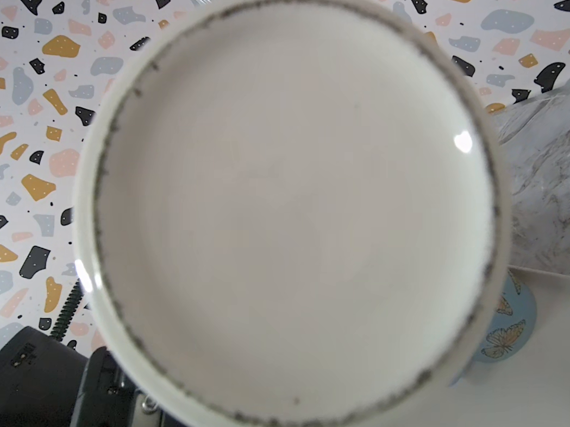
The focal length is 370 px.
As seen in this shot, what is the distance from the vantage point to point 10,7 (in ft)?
2.234

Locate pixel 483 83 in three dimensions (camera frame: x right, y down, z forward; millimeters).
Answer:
(310, -190, 558)

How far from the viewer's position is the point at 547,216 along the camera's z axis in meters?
0.371

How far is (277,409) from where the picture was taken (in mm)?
61

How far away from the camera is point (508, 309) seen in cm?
31.1

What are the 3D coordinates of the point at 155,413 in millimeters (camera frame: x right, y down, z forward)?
(-50, 73, 146)

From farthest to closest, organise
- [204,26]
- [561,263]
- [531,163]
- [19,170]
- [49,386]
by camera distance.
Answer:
[19,170]
[531,163]
[561,263]
[49,386]
[204,26]

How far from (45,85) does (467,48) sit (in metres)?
0.738

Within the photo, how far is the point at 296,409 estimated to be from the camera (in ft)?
0.201

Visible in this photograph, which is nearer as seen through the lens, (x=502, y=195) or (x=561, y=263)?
(x=502, y=195)

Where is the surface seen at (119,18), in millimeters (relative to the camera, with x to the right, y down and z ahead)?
(-327, -361, 724)

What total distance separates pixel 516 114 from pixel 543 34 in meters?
0.099

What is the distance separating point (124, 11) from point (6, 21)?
0.675 ft

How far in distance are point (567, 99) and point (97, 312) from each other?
0.551m

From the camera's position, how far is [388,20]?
5.7 cm

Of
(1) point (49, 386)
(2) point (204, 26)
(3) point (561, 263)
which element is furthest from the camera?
(3) point (561, 263)

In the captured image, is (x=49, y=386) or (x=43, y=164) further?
(x=43, y=164)

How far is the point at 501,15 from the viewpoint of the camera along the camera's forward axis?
1.494ft

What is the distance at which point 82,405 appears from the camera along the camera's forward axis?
0.152m

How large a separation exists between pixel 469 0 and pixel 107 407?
552 mm

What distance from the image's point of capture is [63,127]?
70.0 cm

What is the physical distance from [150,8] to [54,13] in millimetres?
175

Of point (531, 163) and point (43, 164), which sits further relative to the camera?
point (43, 164)
